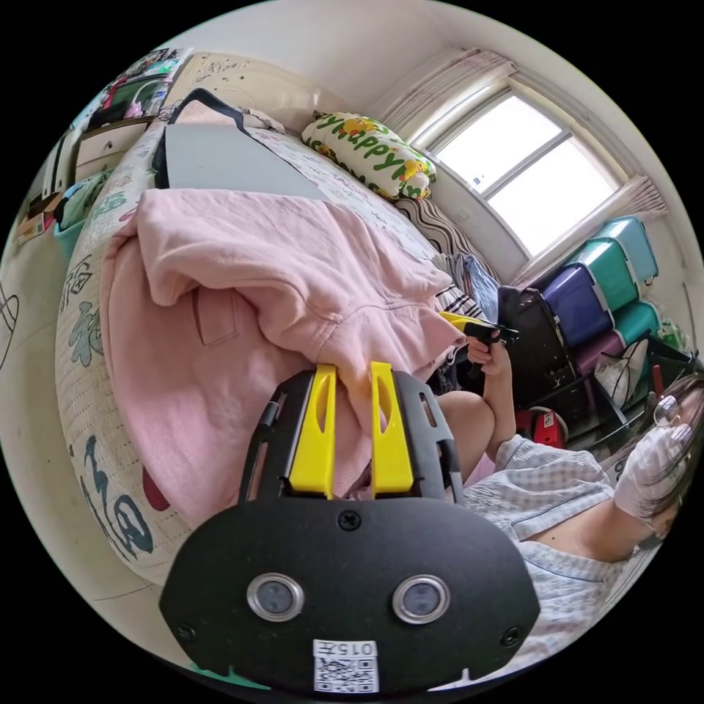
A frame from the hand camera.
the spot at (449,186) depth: 65.0 inches.
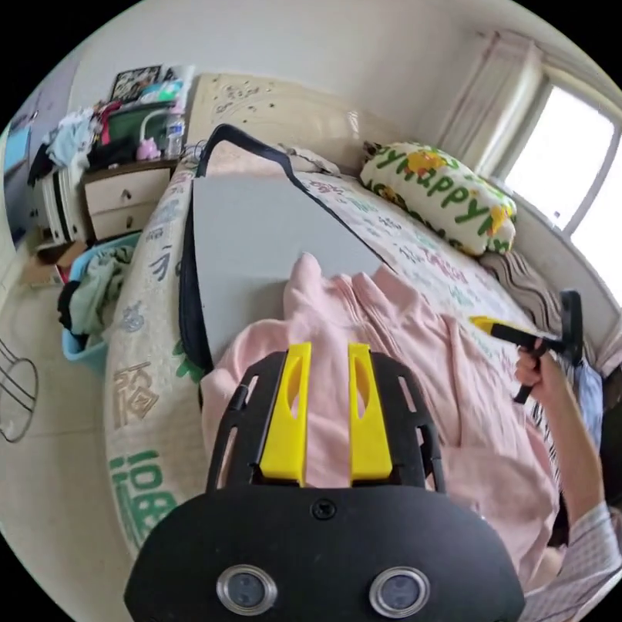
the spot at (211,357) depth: 12.6 inches.
